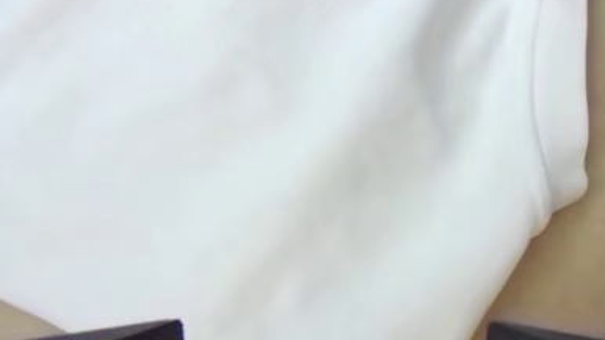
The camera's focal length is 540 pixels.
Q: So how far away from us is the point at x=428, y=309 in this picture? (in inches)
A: 6.9 inches.
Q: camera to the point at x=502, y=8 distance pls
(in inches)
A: Around 7.7 inches.
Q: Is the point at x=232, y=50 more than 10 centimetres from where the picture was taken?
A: yes
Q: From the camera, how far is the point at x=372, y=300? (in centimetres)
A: Its depth is about 18.0 centimetres.
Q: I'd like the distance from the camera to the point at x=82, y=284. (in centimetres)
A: The camera is 21.8 centimetres from the point at x=82, y=284.
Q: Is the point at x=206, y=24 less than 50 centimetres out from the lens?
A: yes
